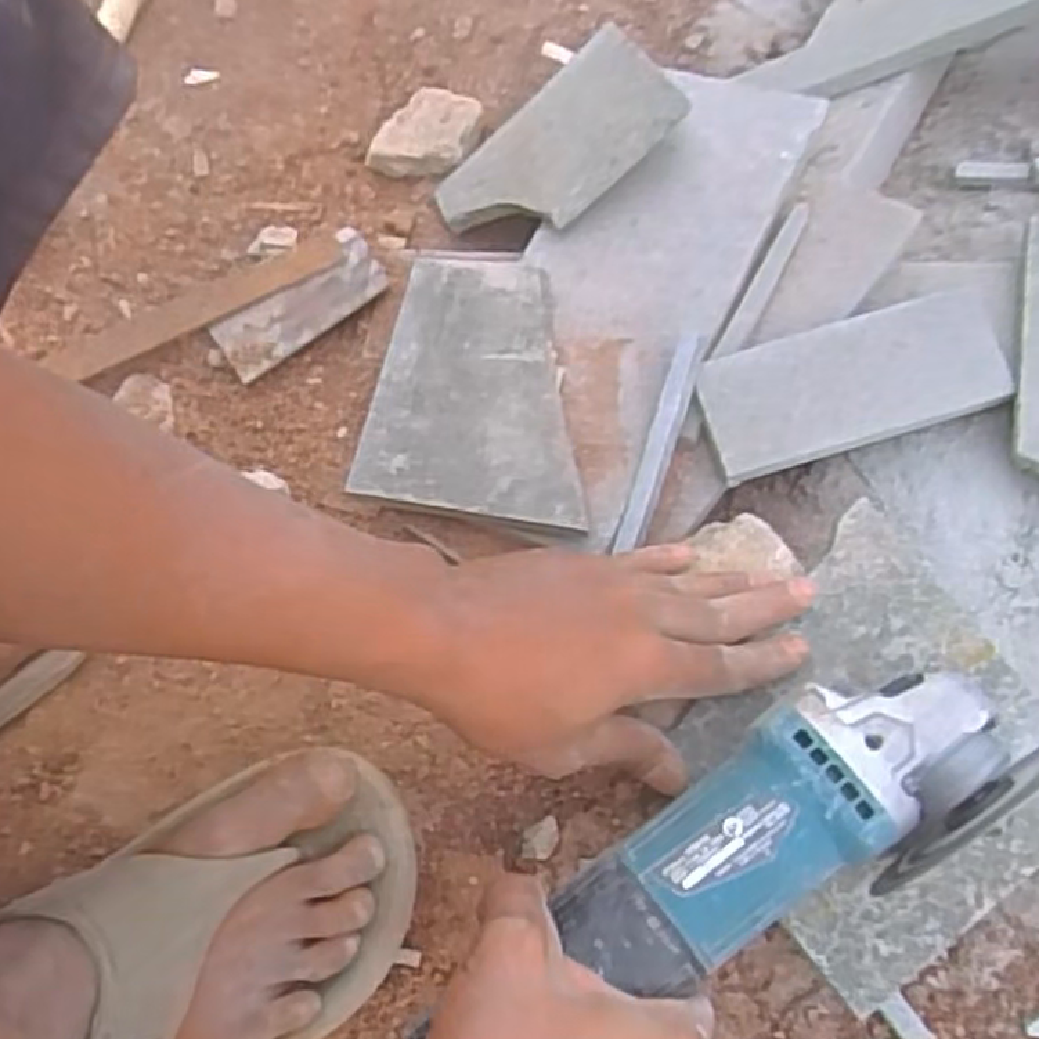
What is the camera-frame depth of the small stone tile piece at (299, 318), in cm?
65.2
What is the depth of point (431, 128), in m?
0.69
